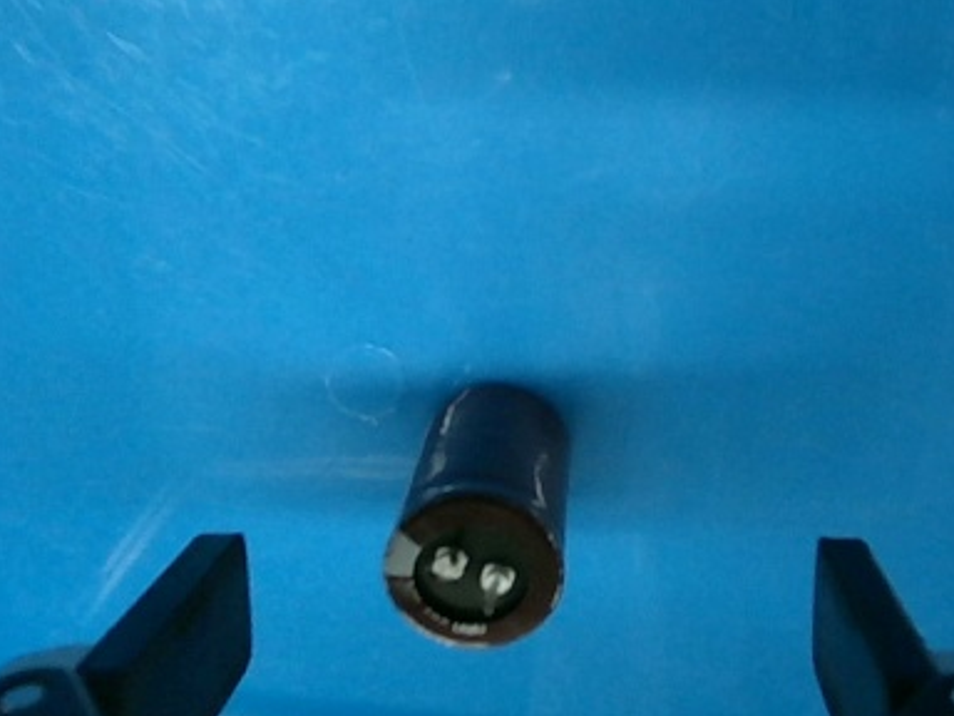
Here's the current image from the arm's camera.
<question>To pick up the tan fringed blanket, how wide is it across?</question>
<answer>I can't find the tan fringed blanket in this picture.</answer>
